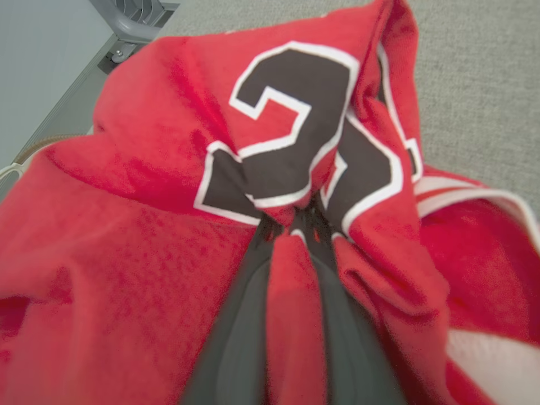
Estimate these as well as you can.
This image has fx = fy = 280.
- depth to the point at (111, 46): 698 millimetres.
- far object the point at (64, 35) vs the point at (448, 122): The point at (64, 35).
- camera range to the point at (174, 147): 95 millimetres.
